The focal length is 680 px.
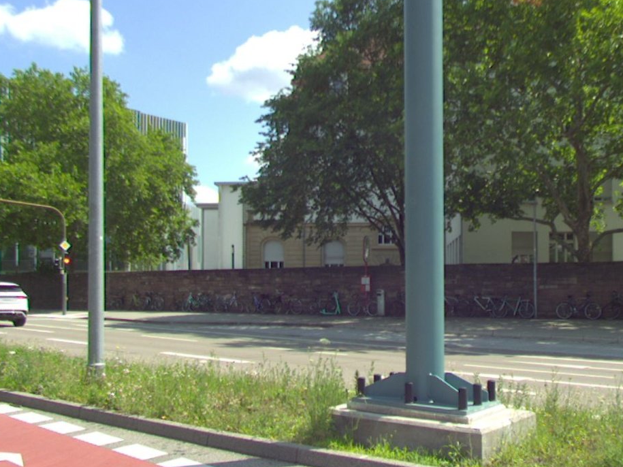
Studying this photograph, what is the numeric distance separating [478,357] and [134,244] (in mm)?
39511

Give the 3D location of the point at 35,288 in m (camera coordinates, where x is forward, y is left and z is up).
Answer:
(46.71, 18.61, -3.69)

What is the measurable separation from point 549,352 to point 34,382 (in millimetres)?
13097

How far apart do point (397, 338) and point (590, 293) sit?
8.78m

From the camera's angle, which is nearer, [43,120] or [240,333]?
[240,333]

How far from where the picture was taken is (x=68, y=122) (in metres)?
48.8

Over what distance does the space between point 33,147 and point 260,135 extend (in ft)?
78.3

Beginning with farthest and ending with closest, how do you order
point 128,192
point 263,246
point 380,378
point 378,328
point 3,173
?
point 263,246 → point 128,192 → point 3,173 → point 378,328 → point 380,378

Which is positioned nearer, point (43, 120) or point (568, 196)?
point (568, 196)

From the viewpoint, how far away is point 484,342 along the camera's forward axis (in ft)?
68.0

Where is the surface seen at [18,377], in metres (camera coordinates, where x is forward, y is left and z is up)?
(8.37, 3.56, -1.72)

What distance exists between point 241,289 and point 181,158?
601 inches

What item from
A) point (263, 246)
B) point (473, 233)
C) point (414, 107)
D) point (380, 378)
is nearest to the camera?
point (414, 107)

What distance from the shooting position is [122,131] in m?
42.6

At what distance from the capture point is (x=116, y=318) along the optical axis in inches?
1356

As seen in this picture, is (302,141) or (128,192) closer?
(302,141)

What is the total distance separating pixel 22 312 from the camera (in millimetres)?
25496

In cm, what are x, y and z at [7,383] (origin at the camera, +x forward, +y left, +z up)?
(855, 378, -182)

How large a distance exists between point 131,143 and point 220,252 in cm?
3624

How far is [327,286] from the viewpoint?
3239 cm

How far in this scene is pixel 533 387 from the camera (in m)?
9.88

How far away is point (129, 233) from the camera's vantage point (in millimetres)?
51537

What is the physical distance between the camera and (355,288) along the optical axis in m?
31.5
